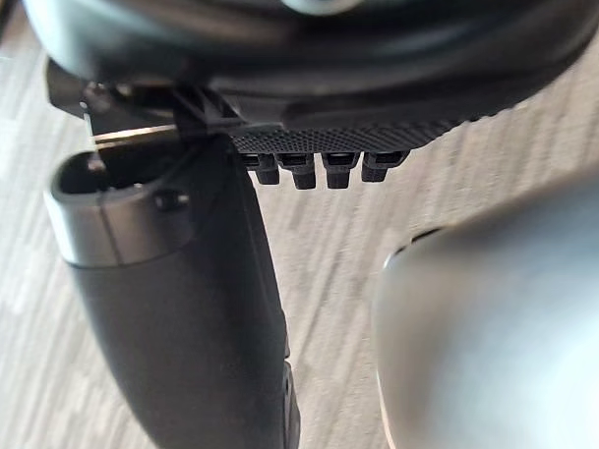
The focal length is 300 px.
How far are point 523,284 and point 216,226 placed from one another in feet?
0.369

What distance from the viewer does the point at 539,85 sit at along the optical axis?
0.046 metres

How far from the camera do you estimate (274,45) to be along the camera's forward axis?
37mm

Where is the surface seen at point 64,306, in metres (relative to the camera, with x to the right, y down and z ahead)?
(-0.713, 0.249, 0.913)

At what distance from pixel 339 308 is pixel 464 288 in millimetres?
516

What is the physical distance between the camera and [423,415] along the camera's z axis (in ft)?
0.340

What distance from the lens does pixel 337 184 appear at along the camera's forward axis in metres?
0.170

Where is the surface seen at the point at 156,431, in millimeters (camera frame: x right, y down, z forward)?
(-27, 39, 56)

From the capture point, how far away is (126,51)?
3.6 centimetres

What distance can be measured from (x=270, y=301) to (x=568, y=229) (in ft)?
0.398

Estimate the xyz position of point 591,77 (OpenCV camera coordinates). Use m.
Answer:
(0.522, -0.264, 0.511)

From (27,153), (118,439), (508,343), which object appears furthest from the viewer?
(27,153)

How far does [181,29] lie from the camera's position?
3.5cm

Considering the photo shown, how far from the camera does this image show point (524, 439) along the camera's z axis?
8.2 centimetres

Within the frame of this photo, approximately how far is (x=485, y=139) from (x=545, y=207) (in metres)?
0.518

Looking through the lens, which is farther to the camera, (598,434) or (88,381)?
(88,381)

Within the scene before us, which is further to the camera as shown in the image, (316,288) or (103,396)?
(103,396)

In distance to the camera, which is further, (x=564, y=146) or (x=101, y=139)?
(x=564, y=146)

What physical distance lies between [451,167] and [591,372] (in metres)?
0.553

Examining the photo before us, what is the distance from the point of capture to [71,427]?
2.743 feet

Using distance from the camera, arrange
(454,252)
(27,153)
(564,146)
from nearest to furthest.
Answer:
1. (454,252)
2. (564,146)
3. (27,153)

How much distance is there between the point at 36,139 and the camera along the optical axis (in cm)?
109.9

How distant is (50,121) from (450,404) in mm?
1430
